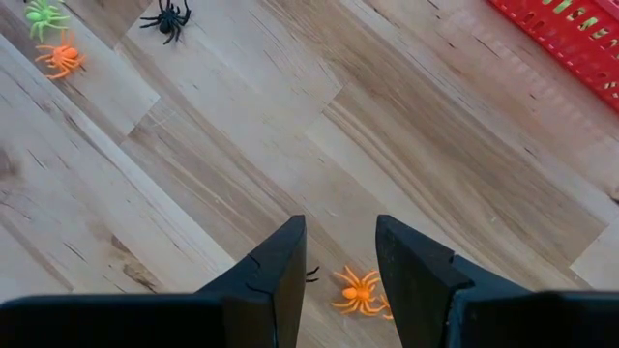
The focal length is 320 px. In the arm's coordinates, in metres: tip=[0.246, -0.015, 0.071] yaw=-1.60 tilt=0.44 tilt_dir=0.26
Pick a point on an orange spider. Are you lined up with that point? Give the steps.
Orange spider: at (65, 59)
Where the gripper would land: (352, 214)
Gap right in the picture ≈ -0.195 m
Gap up in the picture ≈ 0.103 m
Picture right, in the arm's axes = (cos(yaw), sin(yaw)) = (cos(-1.60), sin(-1.60)) = (-0.029, -1.000)
Picture up, in the arm's axes = (-sin(yaw), cos(yaw)) = (1.000, -0.029)
Move = gap right · picture right + gap up · picture up = -0.195 · (-0.029, -1.000) + 0.103 · (1.000, -0.029) = (0.109, 0.192) m
New position = tip + move = (0.246, -0.015) + (0.109, 0.192) = (0.355, 0.177) m
Distance to move = √(0.109² + 0.192²) = 0.221 m
Lined up (within 0.02 m)? 0.221 ≥ 0.02, so no
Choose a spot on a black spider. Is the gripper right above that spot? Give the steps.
Black spider: at (168, 19)
Where the gripper would land: (352, 214)
Gap right in the picture ≈ -0.122 m
Gap up in the picture ≈ 0.128 m
Picture right, in the arm's axes = (cos(yaw), sin(yaw)) = (cos(-1.60), sin(-1.60)) = (-0.029, -1.000)
Picture up, in the arm's axes = (-sin(yaw), cos(yaw)) = (1.000, -0.029)
Move = gap right · picture right + gap up · picture up = -0.122 · (-0.029, -1.000) + 0.128 · (1.000, -0.029) = (0.132, 0.118) m
New position = tip + move = (0.246, -0.015) + (0.132, 0.118) = (0.378, 0.103) m
Distance to move = √(0.132² + 0.118²) = 0.177 m
Lined up (within 0.02 m)? 0.177 ≥ 0.02, so no
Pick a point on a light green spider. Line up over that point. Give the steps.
Light green spider: at (40, 17)
Where the gripper would land: (352, 214)
Gap right in the picture ≈ -0.214 m
Gap up in the picture ≈ 0.133 m
Picture right, in the arm's axes = (cos(yaw), sin(yaw)) = (cos(-1.60), sin(-1.60)) = (-0.029, -1.000)
Picture up, in the arm's axes = (-sin(yaw), cos(yaw)) = (1.000, -0.029)
Move = gap right · picture right + gap up · picture up = -0.214 · (-0.029, -1.000) + 0.133 · (1.000, -0.029) = (0.139, 0.210) m
New position = tip + move = (0.246, -0.015) + (0.139, 0.210) = (0.385, 0.195) m
Distance to move = √(0.139² + 0.210²) = 0.252 m
Lined up to begin with (within 0.02 m)? 0.252 ≥ 0.02, so no
